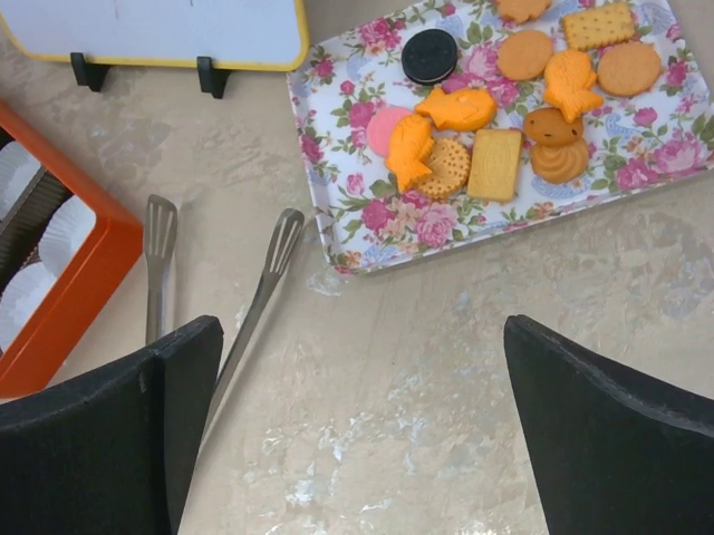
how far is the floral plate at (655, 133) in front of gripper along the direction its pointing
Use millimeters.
Approx. 216 millimeters
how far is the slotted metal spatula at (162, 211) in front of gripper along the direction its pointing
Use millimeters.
Approx. 230 millimeters
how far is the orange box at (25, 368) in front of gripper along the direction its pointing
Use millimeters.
Approx. 117 millimeters
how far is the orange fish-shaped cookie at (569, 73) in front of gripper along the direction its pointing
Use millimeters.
Approx. 256 millimeters
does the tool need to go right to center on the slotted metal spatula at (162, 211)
No
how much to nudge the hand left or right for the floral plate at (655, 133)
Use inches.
Right 8.3 inches
